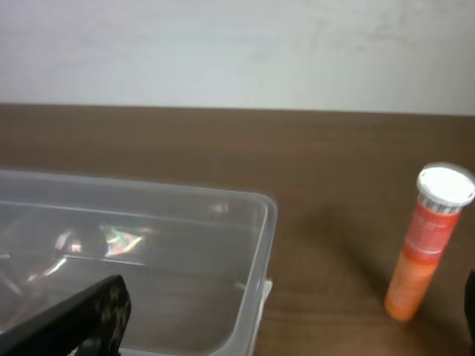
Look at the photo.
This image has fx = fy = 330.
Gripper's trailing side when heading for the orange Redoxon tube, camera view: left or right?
Left.

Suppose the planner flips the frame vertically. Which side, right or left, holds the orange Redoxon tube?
Right.

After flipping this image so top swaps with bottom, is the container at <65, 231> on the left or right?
Left.

